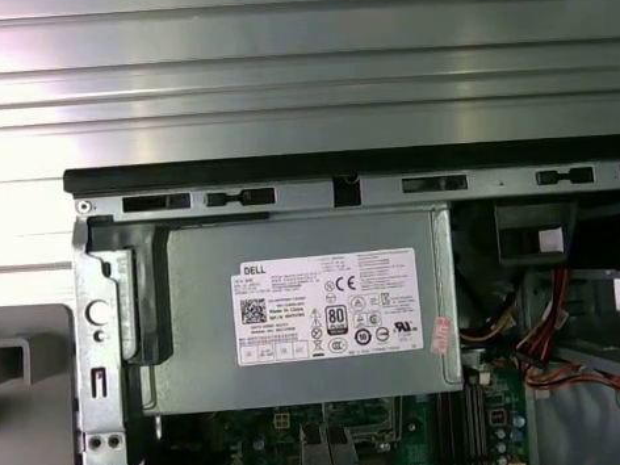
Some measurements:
**need distance the point at 305,235 to the point at 124,381
Report lengths in mm.**
92 mm

**Taking 800 mm as the threshold, is the point at 32,390 beyond it from the camera? Return a boolean.**
False

**In this picture, how far from the camera is the point at 24,284? Report lengths in mm.**
360 mm

**What depth would a depth sensor at the camera report for the point at 145,167? Report lengths in mm.**
204 mm

**depth of the point at 124,381
Report lengths in mm.**
196 mm

**I'd like the distance from the camera to the point at 326,235. Report lengths in mm.**
218 mm

**Compute the depth of the point at 305,235 in camera coordinates. Report lengths in mm.**
217 mm

**Let me know the depth of the point at 427,292. Report lengths in mm.**
220 mm

